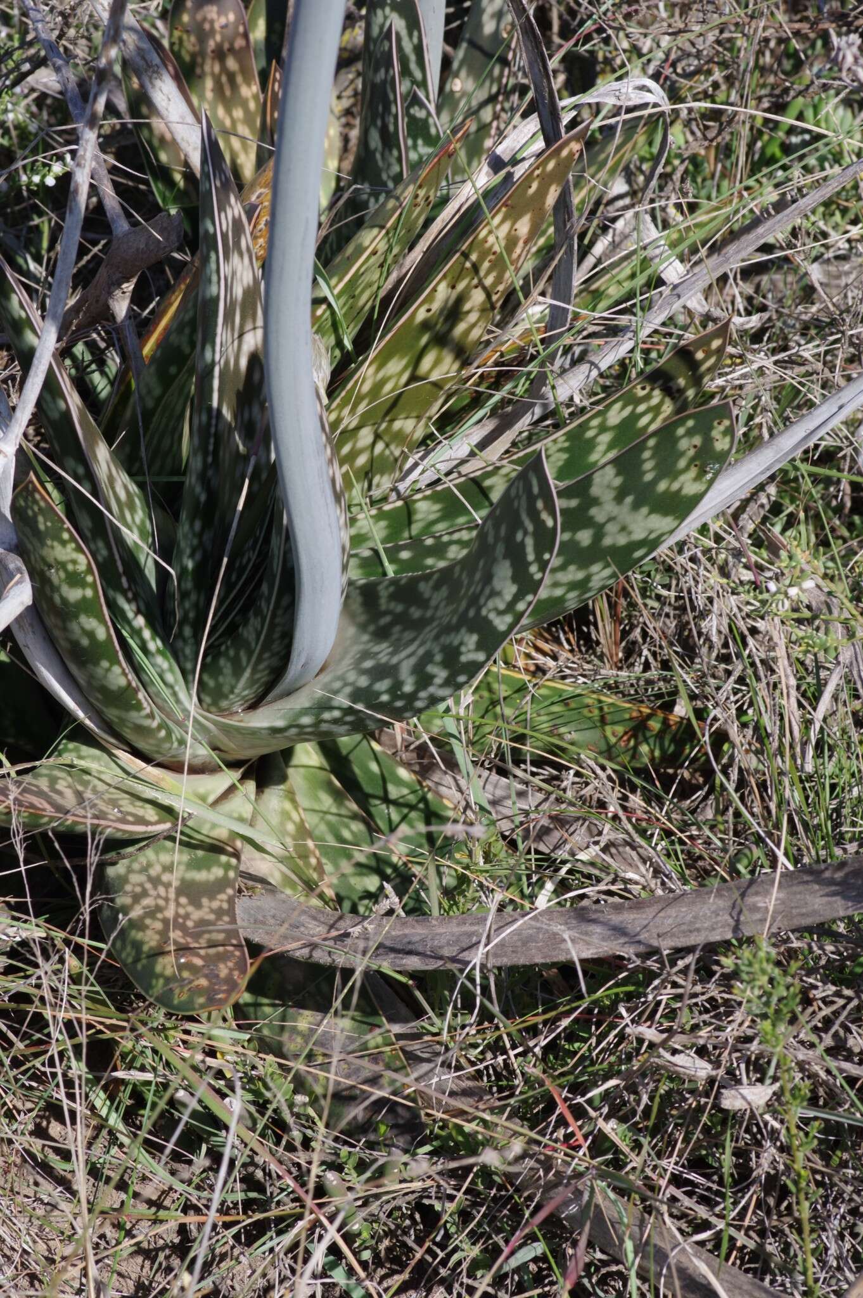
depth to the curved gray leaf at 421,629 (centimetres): 82.7
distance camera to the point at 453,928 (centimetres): 88.4
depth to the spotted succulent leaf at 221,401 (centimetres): 85.5
